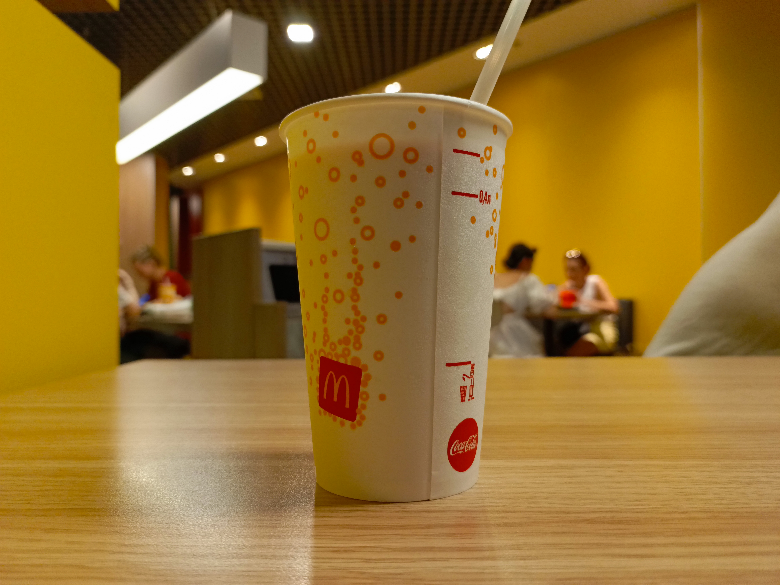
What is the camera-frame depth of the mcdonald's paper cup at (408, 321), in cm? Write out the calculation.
Edges: (400, 92), (400, 501)
Actual size across the line of sight: about 16.0 cm
Size in the image = 501 - 92 = 409 px
Focal length: about 540 px
Depth = focal length * actual size / size in the image = 540 * 16.0 / 409 = 21.1 cm
